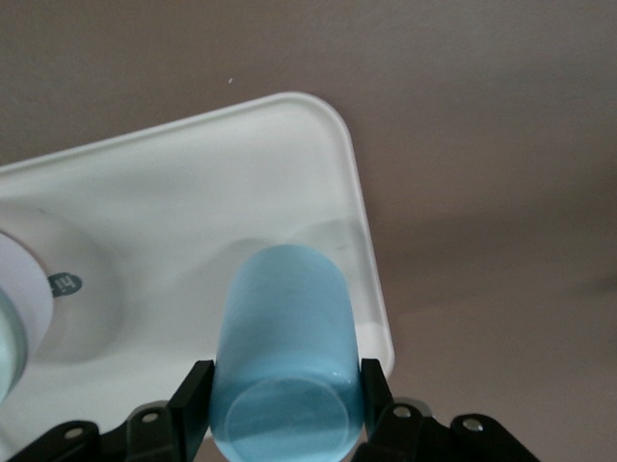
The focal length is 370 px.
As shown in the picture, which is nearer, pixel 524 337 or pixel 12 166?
pixel 12 166

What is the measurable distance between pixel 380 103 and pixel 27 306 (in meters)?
0.228

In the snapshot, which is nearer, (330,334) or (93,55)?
(330,334)

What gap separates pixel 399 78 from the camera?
215 mm

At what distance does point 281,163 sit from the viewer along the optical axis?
22.4cm

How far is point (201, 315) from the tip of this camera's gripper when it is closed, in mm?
112

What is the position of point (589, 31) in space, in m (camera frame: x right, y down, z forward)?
(0.160, -0.118, 0.215)

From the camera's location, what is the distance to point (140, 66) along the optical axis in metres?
0.201

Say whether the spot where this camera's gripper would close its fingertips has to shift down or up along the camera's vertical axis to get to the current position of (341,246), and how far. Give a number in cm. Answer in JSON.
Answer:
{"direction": "up", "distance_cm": 5.5}

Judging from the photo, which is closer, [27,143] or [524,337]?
[27,143]

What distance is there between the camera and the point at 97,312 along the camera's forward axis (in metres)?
0.248

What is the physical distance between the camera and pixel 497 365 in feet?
0.964

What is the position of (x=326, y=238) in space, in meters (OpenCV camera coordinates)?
(0.010, 0.002, 0.243)

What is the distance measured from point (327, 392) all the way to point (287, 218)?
12.8 cm

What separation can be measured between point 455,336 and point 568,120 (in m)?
0.164

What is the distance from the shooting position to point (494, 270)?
264 millimetres

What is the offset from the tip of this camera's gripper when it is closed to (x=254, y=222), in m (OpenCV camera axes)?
(-0.026, -0.070, 0.072)

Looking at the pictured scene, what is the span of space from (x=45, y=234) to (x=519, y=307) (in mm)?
326

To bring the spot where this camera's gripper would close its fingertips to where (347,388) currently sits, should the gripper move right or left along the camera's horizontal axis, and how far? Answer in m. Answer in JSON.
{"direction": "right", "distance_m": 0.023}

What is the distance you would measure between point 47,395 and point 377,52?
1.051 feet

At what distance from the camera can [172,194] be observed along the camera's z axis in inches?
8.89

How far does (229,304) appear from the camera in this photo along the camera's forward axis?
18.6 centimetres

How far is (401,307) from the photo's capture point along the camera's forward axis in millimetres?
268

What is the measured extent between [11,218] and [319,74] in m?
0.202

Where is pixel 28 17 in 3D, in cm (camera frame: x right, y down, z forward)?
(-14.4, -11.1, 19.0)

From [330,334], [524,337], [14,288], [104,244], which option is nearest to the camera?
[330,334]

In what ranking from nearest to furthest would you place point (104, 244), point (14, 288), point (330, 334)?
point (330, 334) → point (14, 288) → point (104, 244)
